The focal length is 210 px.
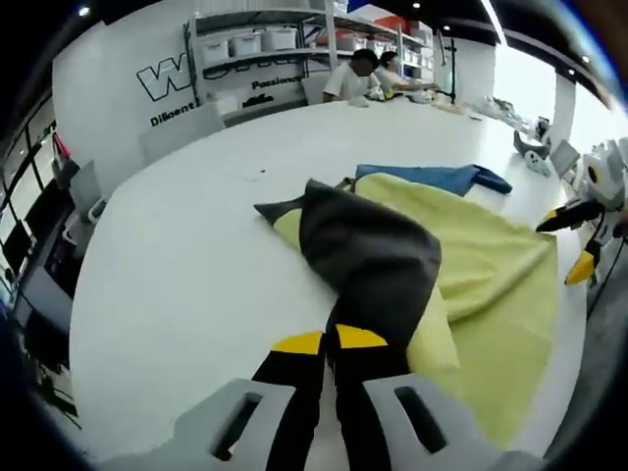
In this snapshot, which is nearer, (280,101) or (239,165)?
(239,165)

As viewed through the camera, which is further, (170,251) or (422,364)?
(170,251)

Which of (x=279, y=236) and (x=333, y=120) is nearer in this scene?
(x=279, y=236)

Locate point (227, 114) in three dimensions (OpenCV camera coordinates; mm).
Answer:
(-829, -1093, 1518)

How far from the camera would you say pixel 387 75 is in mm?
1696

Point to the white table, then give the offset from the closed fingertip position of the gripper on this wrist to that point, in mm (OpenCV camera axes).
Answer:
(186, 255), offset (-162, -25, 98)

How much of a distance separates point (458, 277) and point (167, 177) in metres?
0.65

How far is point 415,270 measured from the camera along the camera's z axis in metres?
0.13

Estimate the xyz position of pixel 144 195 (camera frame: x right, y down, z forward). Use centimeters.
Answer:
(-44.5, -10.1, 38.6)

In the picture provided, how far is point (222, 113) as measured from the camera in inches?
59.08

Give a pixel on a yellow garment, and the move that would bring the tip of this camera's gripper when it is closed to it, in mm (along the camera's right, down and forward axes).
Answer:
[491,265], offset (188, -18, 42)

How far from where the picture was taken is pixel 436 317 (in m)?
0.11

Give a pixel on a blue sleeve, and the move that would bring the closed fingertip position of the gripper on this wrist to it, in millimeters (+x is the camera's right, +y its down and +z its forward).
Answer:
[432, 177], offset (190, -147, 175)

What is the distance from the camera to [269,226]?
0.25 m

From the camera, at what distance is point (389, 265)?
13.6 centimetres

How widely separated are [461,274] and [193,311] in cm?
26.2

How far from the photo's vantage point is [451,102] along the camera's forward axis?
1456 millimetres

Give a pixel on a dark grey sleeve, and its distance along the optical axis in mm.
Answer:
(373, 255), 144 mm

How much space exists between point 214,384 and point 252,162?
0.40 metres

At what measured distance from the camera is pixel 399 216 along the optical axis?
0.16m

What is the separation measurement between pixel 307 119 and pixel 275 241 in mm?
623
